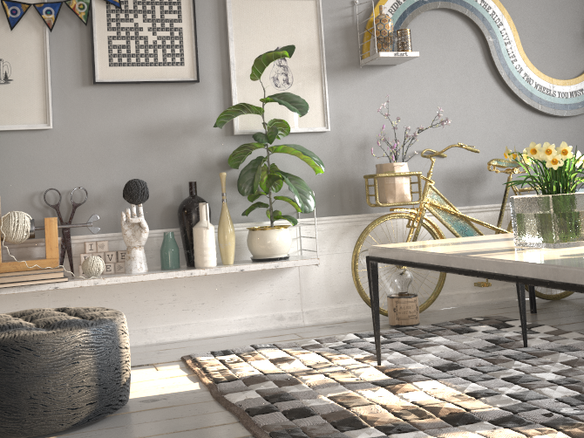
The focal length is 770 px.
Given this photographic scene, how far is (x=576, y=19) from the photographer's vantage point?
16.6 ft

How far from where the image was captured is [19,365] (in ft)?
8.29

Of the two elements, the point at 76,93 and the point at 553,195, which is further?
the point at 76,93

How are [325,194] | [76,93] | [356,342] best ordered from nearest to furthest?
[356,342], [76,93], [325,194]

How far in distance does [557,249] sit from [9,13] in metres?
2.93

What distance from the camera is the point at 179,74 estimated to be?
4200 millimetres

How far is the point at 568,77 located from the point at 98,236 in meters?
3.17

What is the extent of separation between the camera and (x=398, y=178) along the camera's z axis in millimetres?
4363

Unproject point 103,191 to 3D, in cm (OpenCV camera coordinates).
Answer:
(-101, -15, 410)

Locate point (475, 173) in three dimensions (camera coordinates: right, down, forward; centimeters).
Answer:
(114, -29, 482)

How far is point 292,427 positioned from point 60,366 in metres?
0.78

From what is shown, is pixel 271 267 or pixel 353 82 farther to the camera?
pixel 353 82

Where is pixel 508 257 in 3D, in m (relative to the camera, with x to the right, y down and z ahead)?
(0.65, 0.11, 2.34)

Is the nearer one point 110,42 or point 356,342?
point 356,342

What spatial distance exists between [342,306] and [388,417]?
6.66 ft

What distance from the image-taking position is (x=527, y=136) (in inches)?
194

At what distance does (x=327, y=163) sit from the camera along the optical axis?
4.51 m

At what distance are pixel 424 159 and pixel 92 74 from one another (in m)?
2.02

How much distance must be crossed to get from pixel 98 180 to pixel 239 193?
0.77m

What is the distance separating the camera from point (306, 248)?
4.47 meters

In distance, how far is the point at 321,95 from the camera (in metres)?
4.47

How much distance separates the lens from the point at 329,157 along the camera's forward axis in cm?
451

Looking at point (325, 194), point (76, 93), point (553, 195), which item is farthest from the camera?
point (325, 194)
